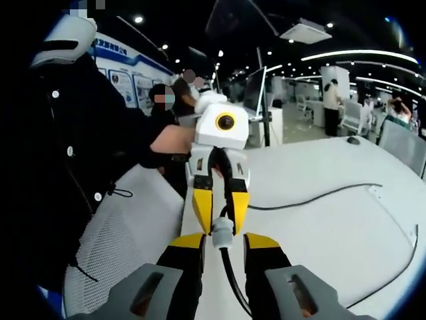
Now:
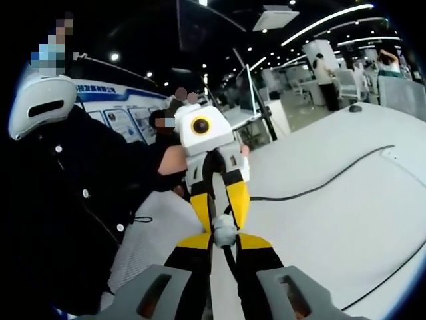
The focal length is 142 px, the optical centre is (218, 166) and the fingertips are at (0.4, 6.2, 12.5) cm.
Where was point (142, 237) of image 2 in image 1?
[117, 210]
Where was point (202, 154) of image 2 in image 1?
[209, 147]
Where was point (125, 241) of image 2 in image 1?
[98, 211]
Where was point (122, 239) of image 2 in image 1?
[96, 209]
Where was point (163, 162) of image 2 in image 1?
[158, 138]
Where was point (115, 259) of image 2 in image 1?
[85, 230]
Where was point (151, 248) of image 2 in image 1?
[126, 225]
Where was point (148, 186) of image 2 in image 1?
[133, 158]
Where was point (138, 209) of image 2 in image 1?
[119, 179]
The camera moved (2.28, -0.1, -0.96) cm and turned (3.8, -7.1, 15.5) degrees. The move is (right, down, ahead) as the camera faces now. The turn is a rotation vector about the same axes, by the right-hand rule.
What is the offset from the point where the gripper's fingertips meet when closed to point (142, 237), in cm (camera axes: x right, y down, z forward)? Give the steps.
In image 1: (117, 210)
Lens distortion: too large to triangulate
Depth ≈ 24.5 cm
Right of the camera ≈ -16.6 cm
Down from the camera ≈ 15.3 cm
From the fingertips = (right, down, depth) - fingertips = (-16.6, 15.3, 24.5) - (0.4, 6.2, 12.5) = (-17.0, 9.1, 12.0) cm
Is that point where the fingertips would close? no
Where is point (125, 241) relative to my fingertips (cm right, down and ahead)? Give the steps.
In image 1: (98, 211)
Lens distortion: too large to triangulate
Depth ≈ 21.4 cm
Right of the camera ≈ -19.3 cm
Down from the camera ≈ 15.4 cm
From the fingertips = (right, down, depth) - fingertips = (-19.3, 15.4, 21.4) - (0.4, 6.2, 12.5) = (-19.7, 9.2, 8.9) cm
Is that point where the fingertips would close? no
